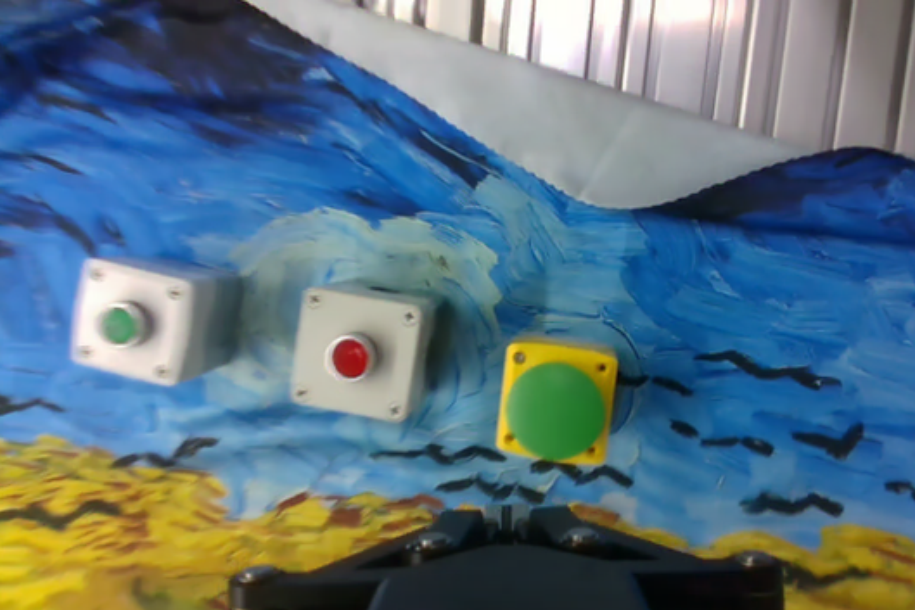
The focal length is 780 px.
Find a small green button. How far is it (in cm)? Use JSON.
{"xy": [556, 400], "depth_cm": 46.4}
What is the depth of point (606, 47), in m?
0.52
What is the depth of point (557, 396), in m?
0.46
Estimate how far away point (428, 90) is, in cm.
52.5
